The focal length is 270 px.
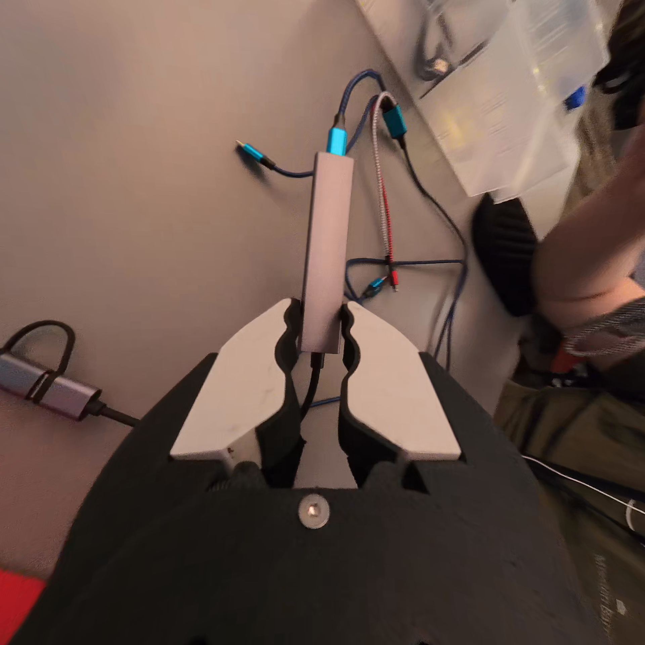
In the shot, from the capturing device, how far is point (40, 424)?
0.142 meters

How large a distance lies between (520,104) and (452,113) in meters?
0.063

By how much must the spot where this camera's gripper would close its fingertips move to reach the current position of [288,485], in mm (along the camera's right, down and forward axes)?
(-27, 138, 69)

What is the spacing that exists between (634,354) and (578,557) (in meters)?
0.250

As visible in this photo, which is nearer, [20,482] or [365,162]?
[20,482]

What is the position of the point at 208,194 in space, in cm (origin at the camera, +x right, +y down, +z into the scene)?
(-7.9, -8.9, 18.8)

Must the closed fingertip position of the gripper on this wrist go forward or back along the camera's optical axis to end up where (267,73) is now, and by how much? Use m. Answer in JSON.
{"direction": "forward", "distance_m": 0.068}

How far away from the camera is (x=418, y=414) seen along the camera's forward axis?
0.237ft

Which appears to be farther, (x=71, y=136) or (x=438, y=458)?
(x=71, y=136)

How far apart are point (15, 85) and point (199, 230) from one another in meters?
0.106

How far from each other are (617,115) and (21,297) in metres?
2.725

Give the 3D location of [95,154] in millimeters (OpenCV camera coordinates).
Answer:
(-131, -97, 156)

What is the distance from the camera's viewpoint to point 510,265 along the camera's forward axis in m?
0.370

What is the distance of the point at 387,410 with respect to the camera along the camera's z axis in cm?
7.3

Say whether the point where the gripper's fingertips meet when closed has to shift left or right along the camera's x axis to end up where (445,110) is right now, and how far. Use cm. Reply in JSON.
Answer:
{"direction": "right", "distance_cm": 13.2}

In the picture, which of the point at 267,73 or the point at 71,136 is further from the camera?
the point at 267,73

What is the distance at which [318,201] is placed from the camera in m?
0.136

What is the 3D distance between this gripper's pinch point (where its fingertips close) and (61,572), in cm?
11.9

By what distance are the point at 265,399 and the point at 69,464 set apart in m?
0.152

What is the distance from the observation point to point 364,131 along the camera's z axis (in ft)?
0.864

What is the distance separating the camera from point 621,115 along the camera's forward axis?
1.576 m

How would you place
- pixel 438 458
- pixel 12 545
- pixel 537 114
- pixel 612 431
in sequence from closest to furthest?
pixel 438 458
pixel 12 545
pixel 537 114
pixel 612 431

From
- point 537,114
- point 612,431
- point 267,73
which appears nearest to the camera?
point 267,73

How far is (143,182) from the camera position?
16.8 cm

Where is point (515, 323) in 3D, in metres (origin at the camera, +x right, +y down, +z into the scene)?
(0.296, 0.001, 0.415)

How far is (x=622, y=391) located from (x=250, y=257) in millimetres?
515

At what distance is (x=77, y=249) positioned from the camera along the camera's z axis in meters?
0.151
